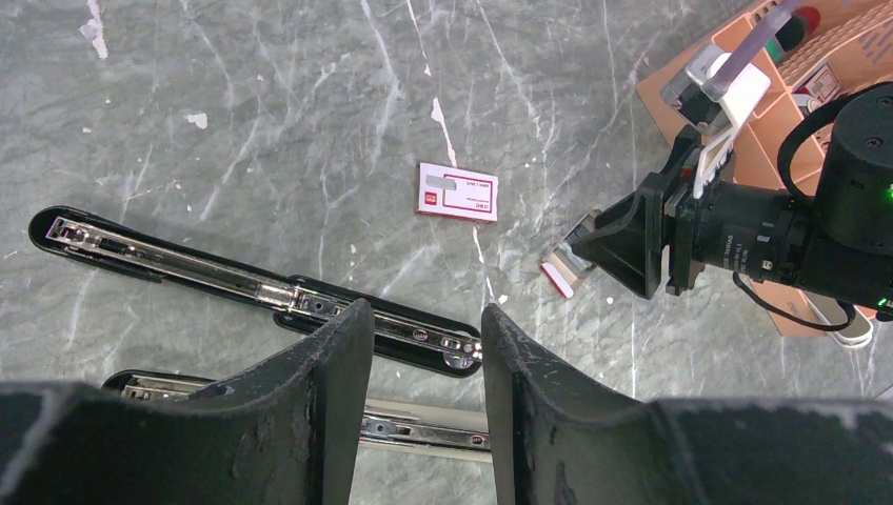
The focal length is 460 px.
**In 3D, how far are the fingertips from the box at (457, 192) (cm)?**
22.3cm

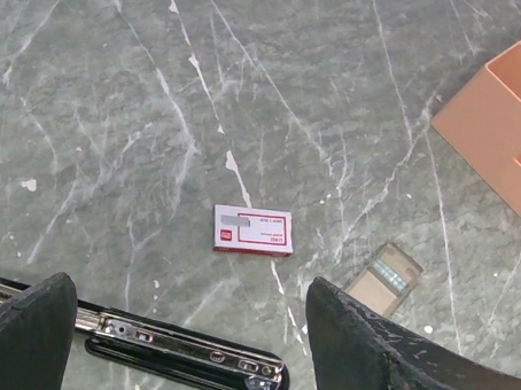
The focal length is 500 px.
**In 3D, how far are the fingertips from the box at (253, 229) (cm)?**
27.8cm

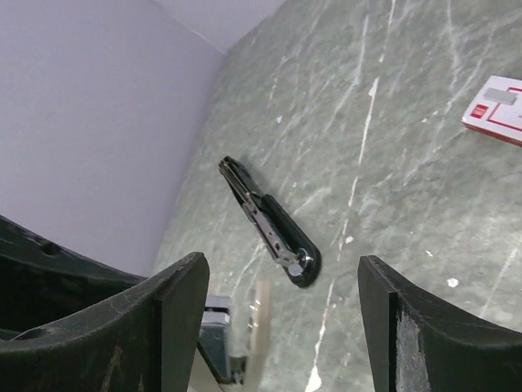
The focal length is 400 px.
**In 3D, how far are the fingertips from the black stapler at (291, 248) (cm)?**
24.7cm

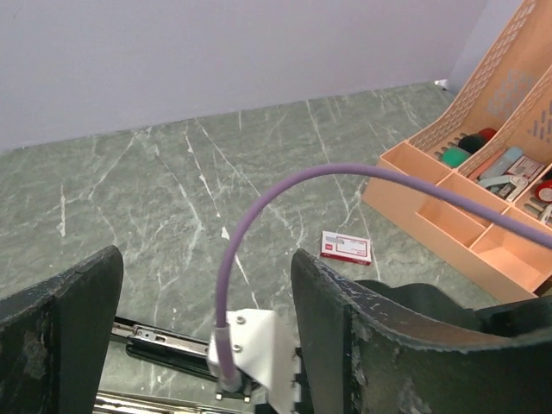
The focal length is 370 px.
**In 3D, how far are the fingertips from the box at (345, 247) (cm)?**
41.1cm

